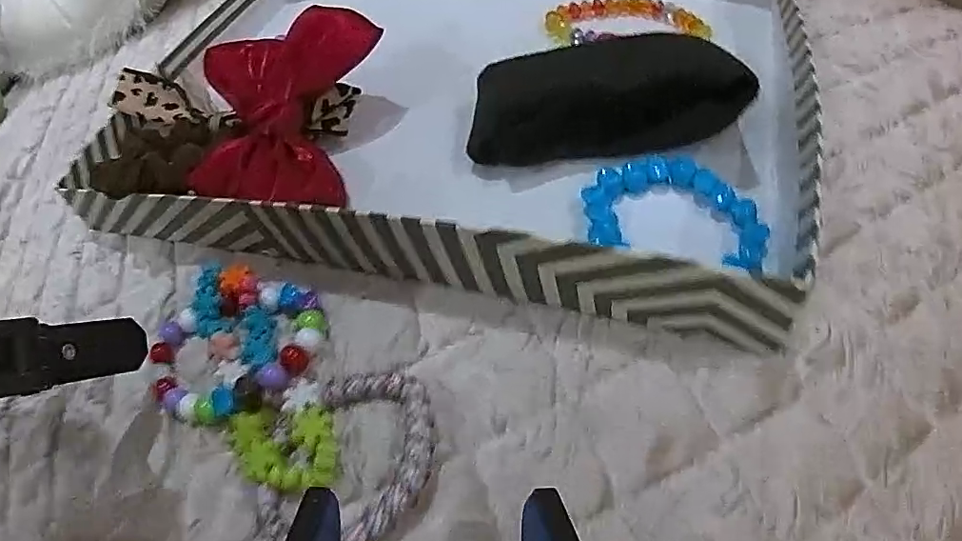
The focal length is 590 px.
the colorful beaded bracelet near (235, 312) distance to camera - 0.210 metres
